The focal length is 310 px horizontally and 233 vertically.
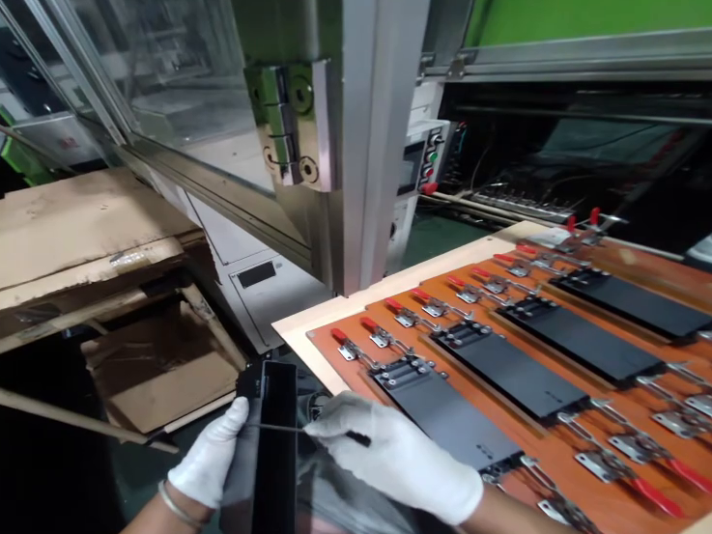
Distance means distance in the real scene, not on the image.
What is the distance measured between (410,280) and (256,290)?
39.3cm

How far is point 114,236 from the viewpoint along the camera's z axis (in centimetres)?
37.8

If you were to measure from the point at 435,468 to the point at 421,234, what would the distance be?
195.8cm

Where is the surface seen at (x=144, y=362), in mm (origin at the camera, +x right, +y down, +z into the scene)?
(-735, 444, 896)

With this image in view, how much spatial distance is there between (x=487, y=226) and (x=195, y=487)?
2.078m

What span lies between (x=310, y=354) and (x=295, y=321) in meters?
0.108

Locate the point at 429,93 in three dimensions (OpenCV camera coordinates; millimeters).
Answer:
(142, -492, 783)

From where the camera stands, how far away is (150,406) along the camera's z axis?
74.1 centimetres

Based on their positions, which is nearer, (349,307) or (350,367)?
(350,367)

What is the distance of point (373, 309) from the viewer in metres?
0.659

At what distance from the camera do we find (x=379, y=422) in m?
0.241

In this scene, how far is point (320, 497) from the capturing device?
0.388 m

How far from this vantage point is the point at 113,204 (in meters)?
0.465

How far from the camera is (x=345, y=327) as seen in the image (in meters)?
0.606

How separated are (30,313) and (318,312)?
0.511 metres

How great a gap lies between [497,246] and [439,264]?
6.28 inches

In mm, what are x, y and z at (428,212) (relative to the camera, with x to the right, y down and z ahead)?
(422, -445, 2161)

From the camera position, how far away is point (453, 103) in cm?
172.8

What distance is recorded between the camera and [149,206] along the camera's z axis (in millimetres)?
463
